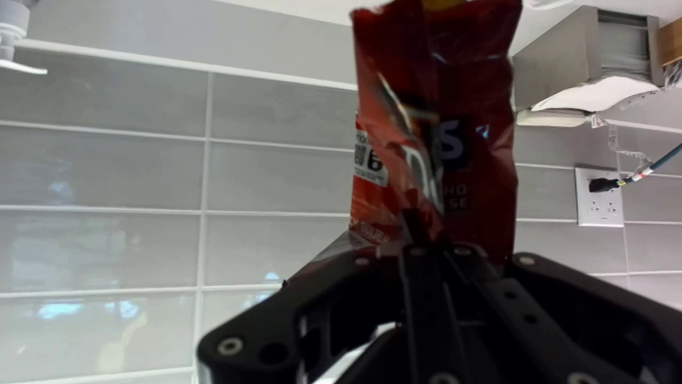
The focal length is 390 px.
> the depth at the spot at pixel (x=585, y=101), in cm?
Around 65.3 cm.
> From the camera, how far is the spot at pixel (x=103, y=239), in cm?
Around 50.5 cm.
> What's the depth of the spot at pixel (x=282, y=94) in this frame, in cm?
Around 60.1 cm.
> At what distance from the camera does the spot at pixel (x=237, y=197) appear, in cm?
Around 56.5 cm.
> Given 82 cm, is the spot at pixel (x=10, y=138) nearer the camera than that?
Yes.
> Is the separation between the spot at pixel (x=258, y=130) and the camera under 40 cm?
No.
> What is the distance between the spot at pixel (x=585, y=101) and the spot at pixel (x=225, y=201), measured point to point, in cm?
Around 60.4 cm.
